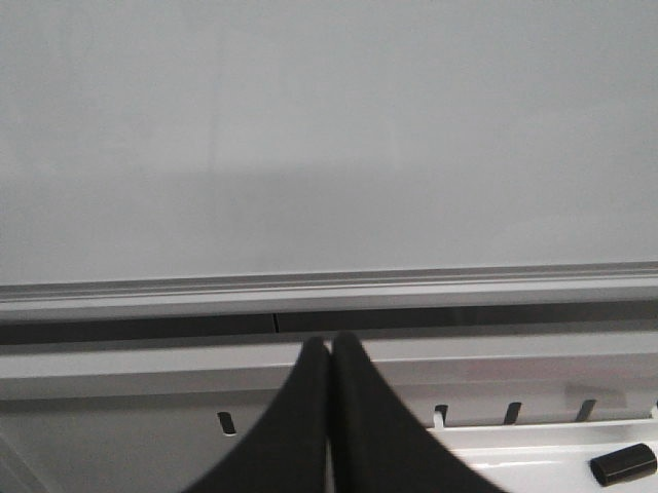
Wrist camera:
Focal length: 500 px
(1) Which lies at the greater depth: the spot at (516, 394) or the spot at (400, 223)?
Solution: The spot at (516, 394).
(2) Depth estimate for the board seen at (329, 134), please. No need to be exact.
Solution: 225 mm.
(3) i need the depth for the spot at (539, 347)
No need to be exact.
Solution: 248 mm.
(4) What's the range from the camera to the spot at (454, 301)? No need to be exact.
Solution: 227 mm.
(5) What's the camera depth reading for the spot at (471, 346)? No need to be exact.
Solution: 251 mm.
(6) Say the depth of the spot at (115, 182). No need to be exact.
Solution: 231 mm.
(7) Find the depth of the spot at (283, 412). No need to be exact.
Solution: 80 mm.
